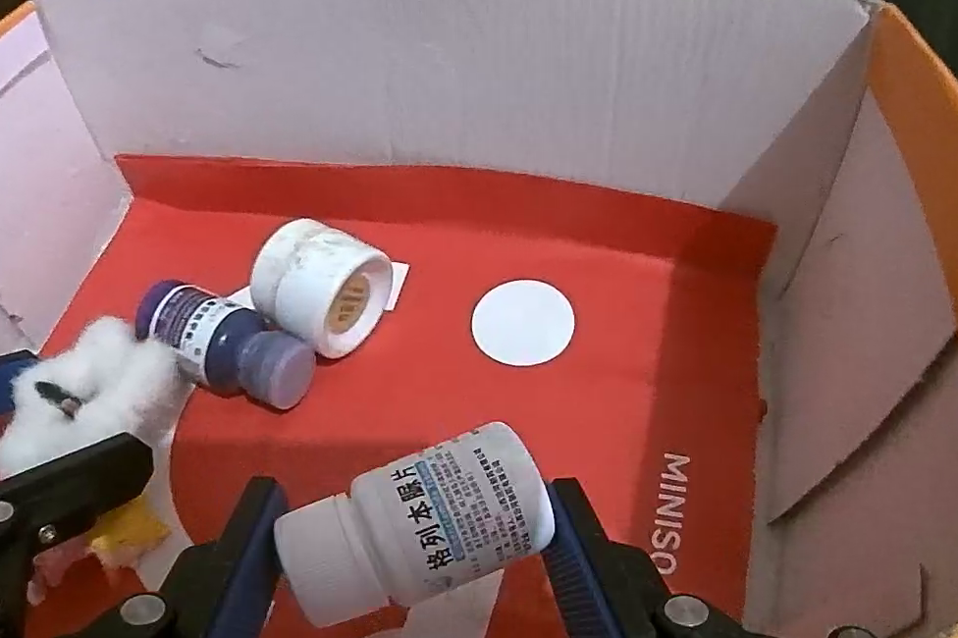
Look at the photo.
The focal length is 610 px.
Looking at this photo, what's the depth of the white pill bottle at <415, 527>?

approximately 9.6 centimetres

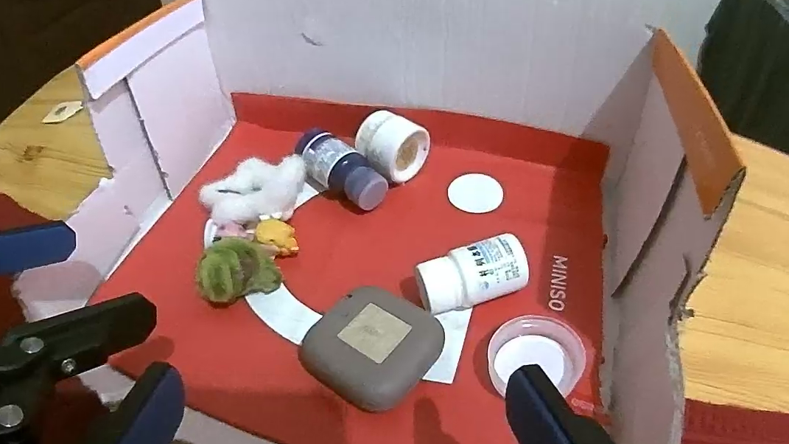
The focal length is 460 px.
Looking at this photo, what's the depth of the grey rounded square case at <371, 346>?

approximately 16.9 centimetres

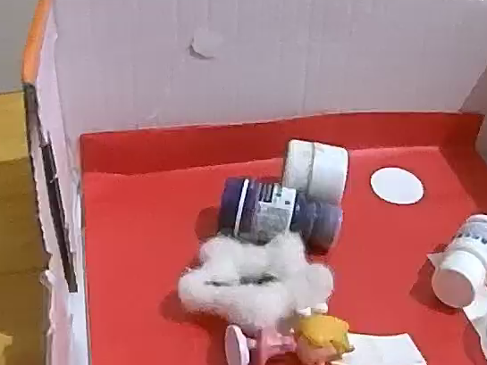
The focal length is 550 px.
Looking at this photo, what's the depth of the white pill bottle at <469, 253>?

approximately 23.7 centimetres

